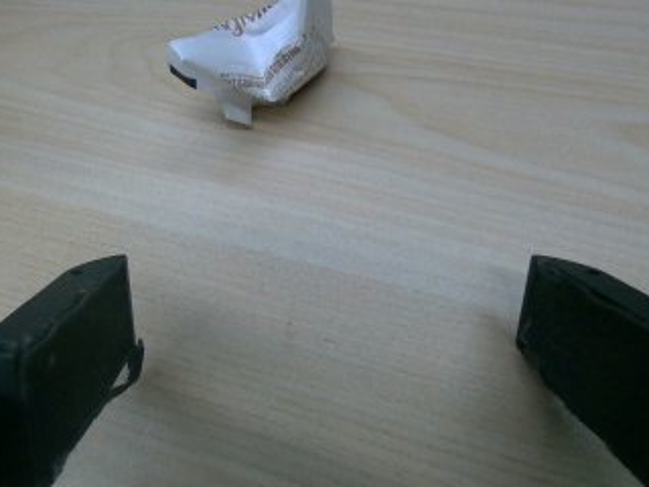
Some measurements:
Which is farther from the spot the photo was taken from, point <398, 35> or the packet at <262, 55>?
Point <398, 35>.
Please report the distance between the lens and point <157, 41>. Answer in metres.
Approximately 0.157 m.
Point <467, 149> and point <449, 406>: which one is nearer to the camera?
Point <449, 406>.
What distance is point <607, 193> from the camera at, in metres?
Approximately 0.125 m.
How far into the scene is point <362, 335>, counting from the camera, in metres?
Approximately 0.106 m.
